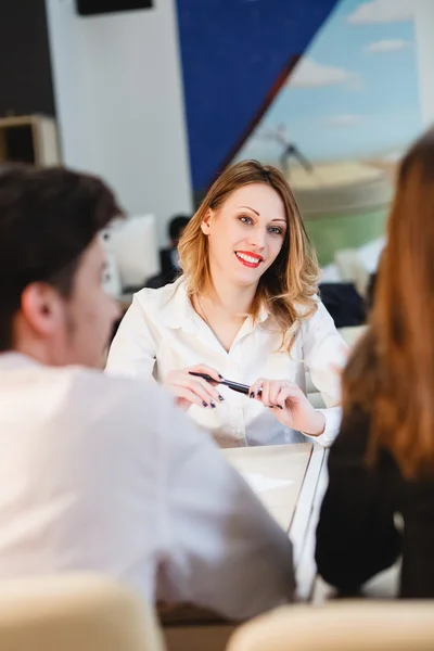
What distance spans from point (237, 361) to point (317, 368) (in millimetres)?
210

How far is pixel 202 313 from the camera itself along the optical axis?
232cm

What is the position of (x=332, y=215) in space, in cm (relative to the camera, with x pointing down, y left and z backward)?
(-83, -87, -662)

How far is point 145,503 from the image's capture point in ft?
3.28

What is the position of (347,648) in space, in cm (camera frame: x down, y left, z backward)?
(25, -10, -69)

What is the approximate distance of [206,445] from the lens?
108 centimetres

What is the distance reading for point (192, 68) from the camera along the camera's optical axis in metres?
6.71

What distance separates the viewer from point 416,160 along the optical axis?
909 mm

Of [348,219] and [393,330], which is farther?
[348,219]

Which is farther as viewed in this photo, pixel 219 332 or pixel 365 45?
pixel 365 45

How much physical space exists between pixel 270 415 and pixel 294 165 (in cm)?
467

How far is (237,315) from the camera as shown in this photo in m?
2.31

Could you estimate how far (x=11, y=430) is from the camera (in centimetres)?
102

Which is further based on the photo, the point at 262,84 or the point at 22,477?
the point at 262,84

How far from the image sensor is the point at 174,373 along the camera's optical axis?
1942mm

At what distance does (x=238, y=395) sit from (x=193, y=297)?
0.30 m

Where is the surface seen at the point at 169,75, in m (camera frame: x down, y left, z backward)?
(-1.92, 0.36, -6.76)

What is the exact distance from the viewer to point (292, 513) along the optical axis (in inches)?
58.1

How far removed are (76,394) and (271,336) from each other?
1334mm

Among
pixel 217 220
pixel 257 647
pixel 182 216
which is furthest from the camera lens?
pixel 182 216

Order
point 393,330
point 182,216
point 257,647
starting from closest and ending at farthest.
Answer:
point 257,647 → point 393,330 → point 182,216

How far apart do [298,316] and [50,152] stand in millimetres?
4188

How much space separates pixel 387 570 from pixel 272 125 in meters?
5.74
